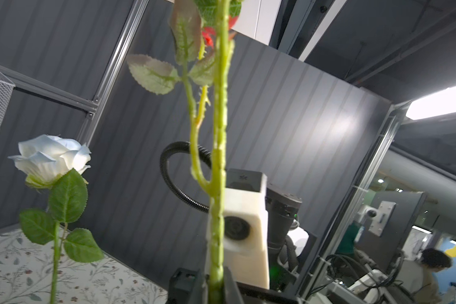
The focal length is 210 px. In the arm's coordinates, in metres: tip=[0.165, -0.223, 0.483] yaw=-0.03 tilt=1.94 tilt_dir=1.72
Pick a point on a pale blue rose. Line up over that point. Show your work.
Pale blue rose: at (52, 159)
Where the gripper would land: below the image
Gap right in the image ~ -0.178 m
Gap up in the image ~ 0.137 m
Image right, in the arm's axes = (cos(yaw), sin(yaw)) = (cos(-0.03), sin(-0.03)) = (1.000, -0.030)
Image up, in the arm's axes = (-sin(yaw), cos(yaw)) = (0.030, 1.000)
Move = gap right * image right + gap up * image up = -0.178 * (1.000, -0.030) + 0.137 * (0.030, 1.000) = (-0.174, 0.142) m
Goal = tip + move = (0.165, -0.223) + (-0.174, 0.142) = (-0.009, -0.081) m
Distance to move = sqrt((-0.174)**2 + 0.142**2) = 0.225 m
Lined up before the move (within 0.02 m)? 0.225 >= 0.02, so no
